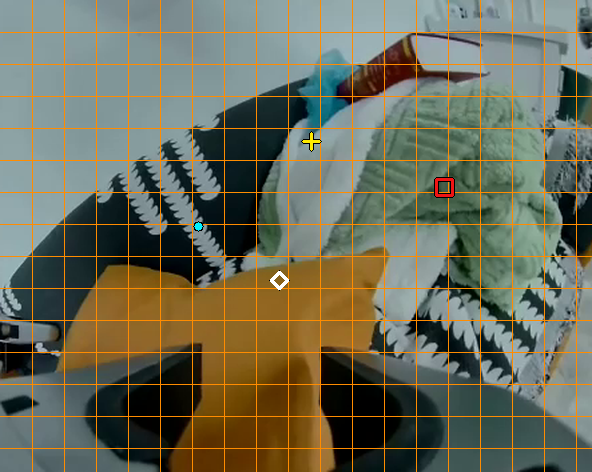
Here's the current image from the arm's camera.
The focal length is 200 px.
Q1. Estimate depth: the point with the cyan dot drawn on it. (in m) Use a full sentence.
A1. Seen from the camera, the point with the cyan dot drawn on it lies at a depth of 0.393 m.

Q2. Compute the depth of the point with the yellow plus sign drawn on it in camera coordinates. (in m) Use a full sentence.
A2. The point with the yellow plus sign drawn on it appears at a camera distance of 0.334 m.

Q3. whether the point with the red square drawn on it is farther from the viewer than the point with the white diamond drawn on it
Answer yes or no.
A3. yes

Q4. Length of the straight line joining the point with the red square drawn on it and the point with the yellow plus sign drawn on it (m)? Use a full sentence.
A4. The vector from the point with the red square drawn on it to the point with the yellow plus sign drawn on it has a length of 0.218 m.

